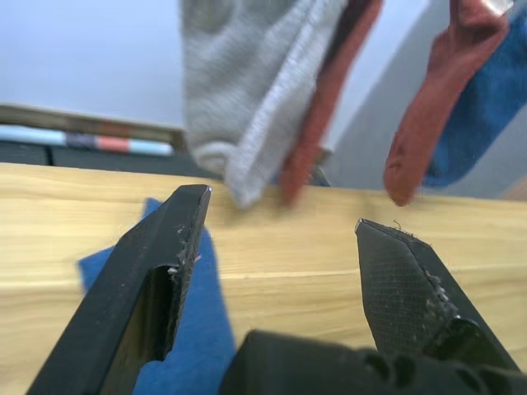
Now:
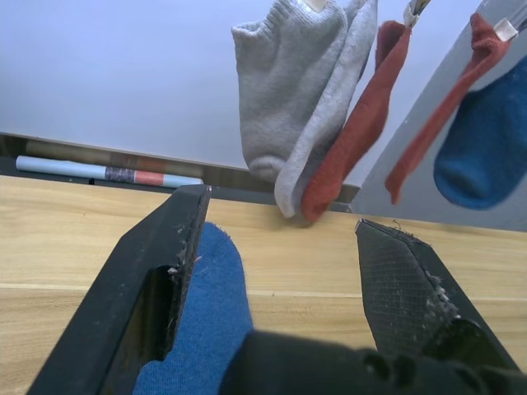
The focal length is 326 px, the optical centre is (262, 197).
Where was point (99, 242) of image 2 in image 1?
[54, 229]
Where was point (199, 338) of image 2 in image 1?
hidden
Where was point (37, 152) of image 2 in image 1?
out of view
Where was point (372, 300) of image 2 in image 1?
on the gripper
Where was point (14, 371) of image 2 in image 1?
out of view
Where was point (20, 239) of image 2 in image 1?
out of view
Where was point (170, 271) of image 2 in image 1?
on the gripper
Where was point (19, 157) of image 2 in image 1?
out of view
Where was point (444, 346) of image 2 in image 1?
on the gripper
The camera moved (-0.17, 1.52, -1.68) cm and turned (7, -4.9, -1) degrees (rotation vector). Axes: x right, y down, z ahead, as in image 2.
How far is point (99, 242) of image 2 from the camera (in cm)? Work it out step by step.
In image 1: (54, 229)
Lens distortion: small
Without the rotation = (54, 229) rotated by (-7, 4.9, 1) degrees = (87, 264)
Disparity in y = 264 - 242 = 22 px
Pixels from centre = 264 - 197 = 67 px
Depth = (focal length × move down - pixels from centre × move ahead) / disparity = (326 × 1.52 - 67 × (-1.68)) / 22 = (495.52 - (-112.56)) / 22 = 608.08 / 22 = 27.6 cm
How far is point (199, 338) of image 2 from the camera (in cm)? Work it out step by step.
In image 1: hidden, so can't triangulate
Depth ≈ 21.9 cm
